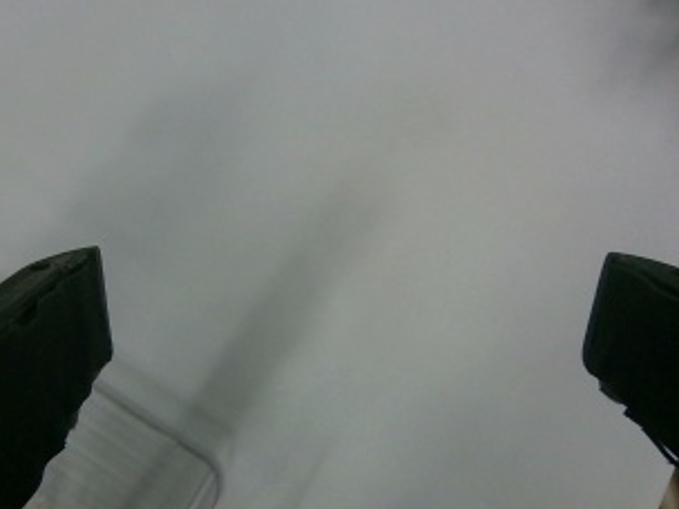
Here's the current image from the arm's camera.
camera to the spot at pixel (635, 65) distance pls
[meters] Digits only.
0.295
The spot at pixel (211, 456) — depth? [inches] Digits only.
8.3
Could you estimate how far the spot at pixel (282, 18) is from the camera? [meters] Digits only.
0.264
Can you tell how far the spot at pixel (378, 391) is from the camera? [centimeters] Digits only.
23.1
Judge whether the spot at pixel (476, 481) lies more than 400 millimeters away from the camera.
no
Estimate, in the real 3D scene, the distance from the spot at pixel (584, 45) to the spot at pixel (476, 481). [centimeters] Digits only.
24.9
